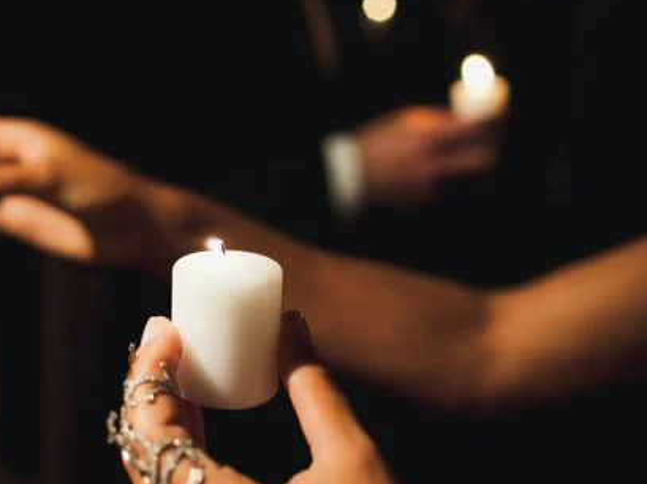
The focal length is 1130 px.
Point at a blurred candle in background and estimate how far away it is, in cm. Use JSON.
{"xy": [478, 90], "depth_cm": 77.7}
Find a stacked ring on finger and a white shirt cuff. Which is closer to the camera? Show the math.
Stacked ring on finger: pixel (158, 449), depth ≈ 40.5 cm
White shirt cuff: pixel (344, 174), depth ≈ 84.9 cm
Comparison: 40.5 < 84.9
Answer: stacked ring on finger
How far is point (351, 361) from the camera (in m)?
0.586
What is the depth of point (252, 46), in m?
0.815
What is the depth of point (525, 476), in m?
0.655
